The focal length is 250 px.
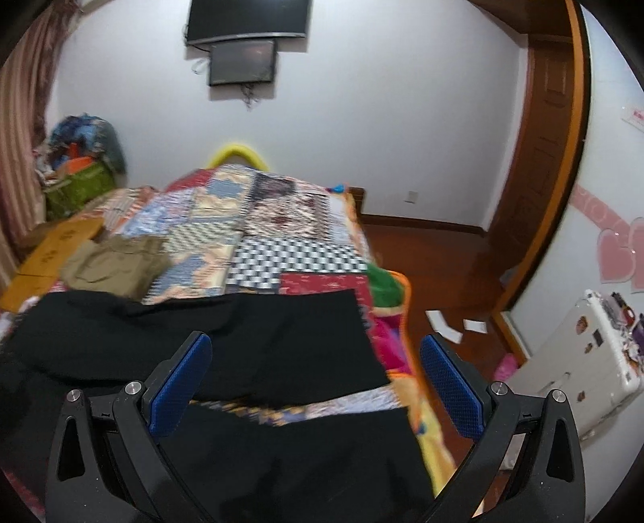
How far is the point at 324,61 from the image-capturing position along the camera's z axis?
110.7 cm

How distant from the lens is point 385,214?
1812mm

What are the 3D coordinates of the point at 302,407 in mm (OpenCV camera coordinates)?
(-15, 168, 265)

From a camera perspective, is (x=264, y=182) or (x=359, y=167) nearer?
(x=264, y=182)

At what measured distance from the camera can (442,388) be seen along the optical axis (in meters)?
0.087

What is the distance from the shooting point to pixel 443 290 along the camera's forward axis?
1264mm

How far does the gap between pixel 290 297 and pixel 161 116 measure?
5.327ft

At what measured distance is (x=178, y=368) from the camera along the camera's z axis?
0.080 m

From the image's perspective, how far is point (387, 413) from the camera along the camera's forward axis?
0.251 metres

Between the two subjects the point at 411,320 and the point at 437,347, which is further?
the point at 411,320

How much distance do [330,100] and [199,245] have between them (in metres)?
1.265

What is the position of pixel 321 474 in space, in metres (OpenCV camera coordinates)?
(0.007, 0.195, 0.174)

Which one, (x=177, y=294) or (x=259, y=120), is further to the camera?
(x=259, y=120)

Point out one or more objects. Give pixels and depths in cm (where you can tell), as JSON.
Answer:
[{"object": "white case", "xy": [575, 354]}, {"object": "wooden floor", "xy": [442, 257], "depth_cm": 152.5}]

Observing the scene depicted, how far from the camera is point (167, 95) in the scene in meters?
1.106

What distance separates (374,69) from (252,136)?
886 mm

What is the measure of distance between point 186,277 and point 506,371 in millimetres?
1204

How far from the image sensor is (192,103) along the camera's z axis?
1181 millimetres
